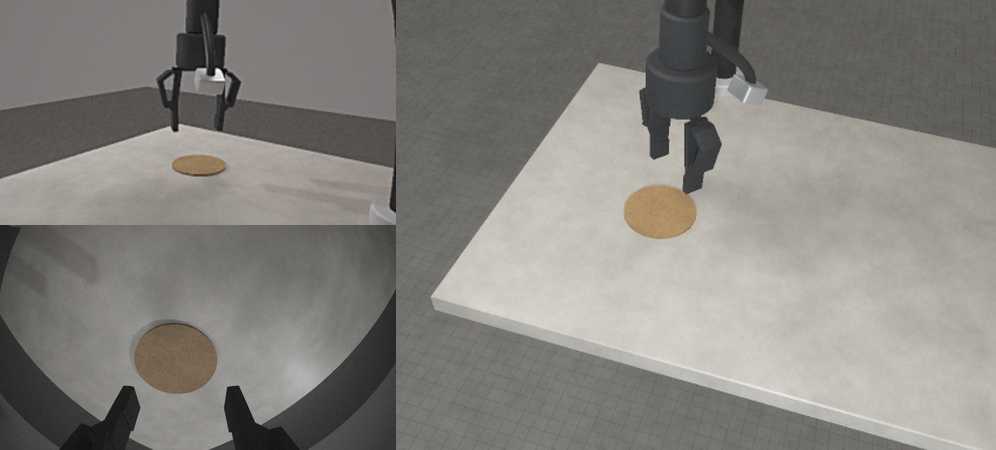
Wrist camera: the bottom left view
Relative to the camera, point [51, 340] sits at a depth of 16.3 centimetres.
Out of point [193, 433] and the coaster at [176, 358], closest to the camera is the coaster at [176, 358].
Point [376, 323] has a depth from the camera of 117.3 centimetres.
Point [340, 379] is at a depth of 149.0 centimetres.
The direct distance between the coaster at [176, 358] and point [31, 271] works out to 24.0 centimetres.
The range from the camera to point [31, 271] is 11.7 centimetres.
